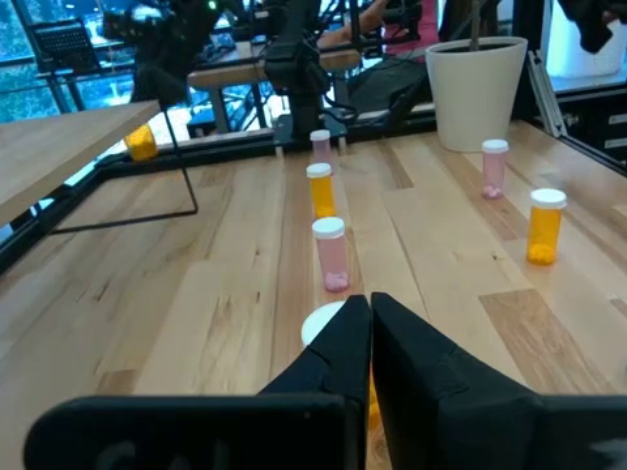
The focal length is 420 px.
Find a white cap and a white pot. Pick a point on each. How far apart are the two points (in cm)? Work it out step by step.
White cap: at (547, 197), depth ≈ 33.8 cm
White pot: at (474, 77), depth ≈ 55.9 cm
Gap in the image plane ≈ 18.2 cm
Depth gap = 55.9 - 33.8 = 22.1 cm
Distance = sqrt(gap in the image plane^2 + depth gap^2) = sqrt(18.2^2 + 22.1^2) = 28.6 cm
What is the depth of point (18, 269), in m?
0.485
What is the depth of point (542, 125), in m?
0.678
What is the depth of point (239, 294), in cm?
38.5
